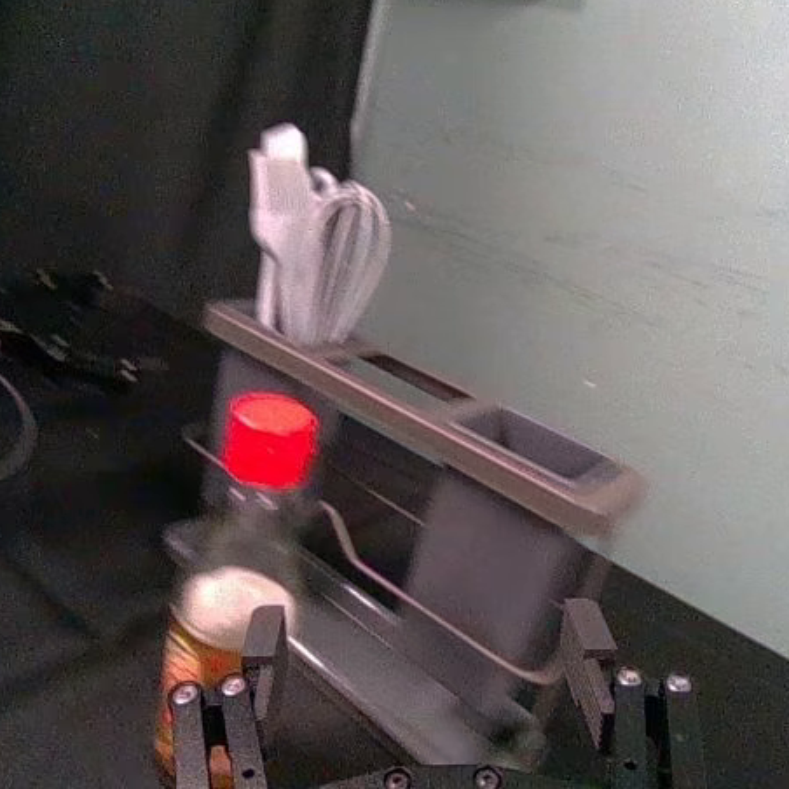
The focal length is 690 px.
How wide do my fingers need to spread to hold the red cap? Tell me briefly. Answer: Close to 3.1 centimetres.
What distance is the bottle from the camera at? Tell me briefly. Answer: Its depth is about 23.1 centimetres.
